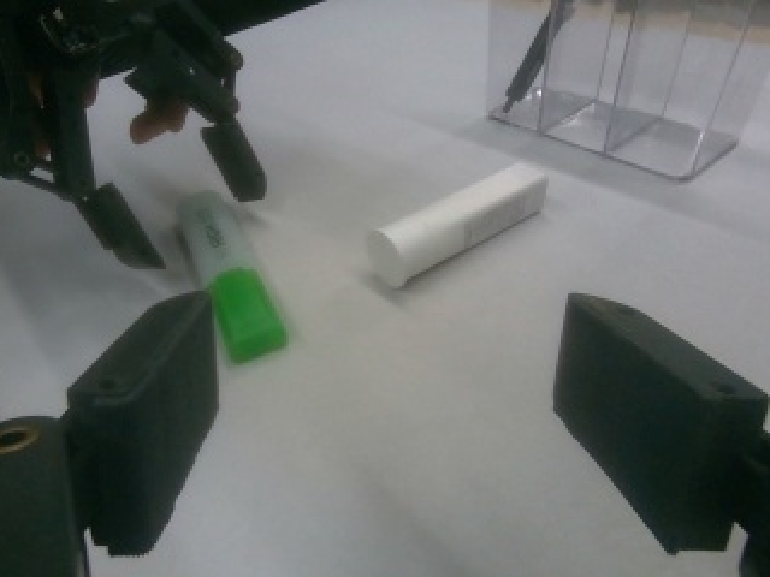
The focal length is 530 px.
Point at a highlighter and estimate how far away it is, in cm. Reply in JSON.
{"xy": [251, 330], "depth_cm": 20.1}
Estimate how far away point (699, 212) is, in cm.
23.7
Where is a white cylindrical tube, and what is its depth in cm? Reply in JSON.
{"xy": [480, 210], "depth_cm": 22.7}
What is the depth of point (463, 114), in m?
0.341
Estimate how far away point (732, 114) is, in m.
0.245
